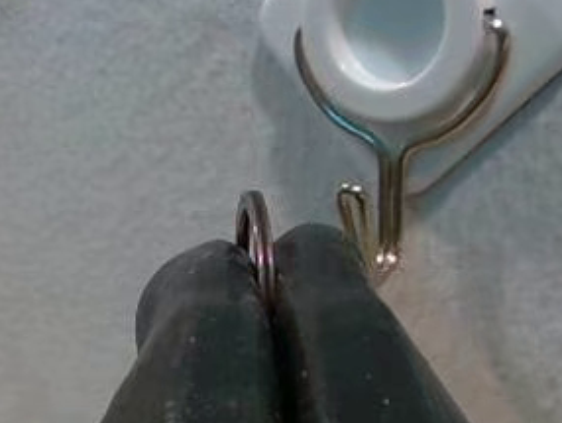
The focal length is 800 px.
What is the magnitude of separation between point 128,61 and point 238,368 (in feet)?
0.352

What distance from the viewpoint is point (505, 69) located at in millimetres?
111

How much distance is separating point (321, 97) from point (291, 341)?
58 mm

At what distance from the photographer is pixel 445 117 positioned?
0.116 meters

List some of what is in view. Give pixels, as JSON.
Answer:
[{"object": "key ring", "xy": [256, 237]}]

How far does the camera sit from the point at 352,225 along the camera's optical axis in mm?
134

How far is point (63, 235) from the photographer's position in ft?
0.612

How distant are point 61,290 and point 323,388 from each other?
13.8 cm

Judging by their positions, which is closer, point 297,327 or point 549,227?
point 297,327

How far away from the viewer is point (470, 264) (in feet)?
0.413

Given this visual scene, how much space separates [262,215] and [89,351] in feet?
0.270

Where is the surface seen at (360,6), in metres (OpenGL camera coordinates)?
(0.012, 0.031, -0.121)

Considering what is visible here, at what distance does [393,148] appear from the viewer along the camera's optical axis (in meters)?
0.122

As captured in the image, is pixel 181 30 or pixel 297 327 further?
pixel 181 30

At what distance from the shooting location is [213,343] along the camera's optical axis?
0.228 feet

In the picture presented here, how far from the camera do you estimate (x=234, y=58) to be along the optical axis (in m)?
0.144

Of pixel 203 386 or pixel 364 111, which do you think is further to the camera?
pixel 364 111

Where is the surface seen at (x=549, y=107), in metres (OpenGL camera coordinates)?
(0.037, 0.015, -0.114)
